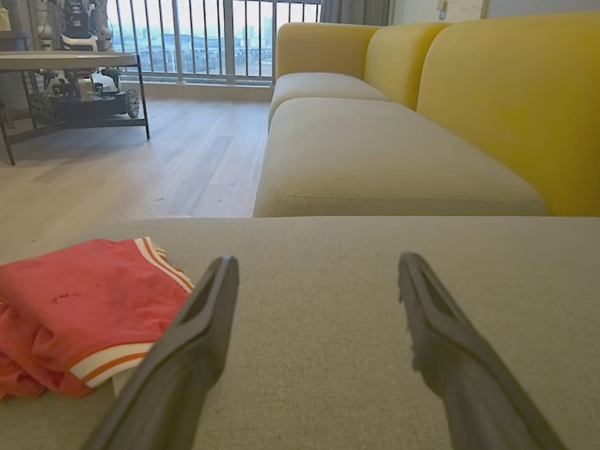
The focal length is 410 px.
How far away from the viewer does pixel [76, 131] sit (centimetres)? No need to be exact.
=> around 250 centimetres
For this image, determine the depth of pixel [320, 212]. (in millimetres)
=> around 726 millimetres
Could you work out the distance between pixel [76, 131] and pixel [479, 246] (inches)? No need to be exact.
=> around 104 inches
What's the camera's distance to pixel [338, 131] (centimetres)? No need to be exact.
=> around 108 centimetres
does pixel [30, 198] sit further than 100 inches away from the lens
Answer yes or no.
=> no
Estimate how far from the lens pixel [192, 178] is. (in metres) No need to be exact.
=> around 1.84 metres
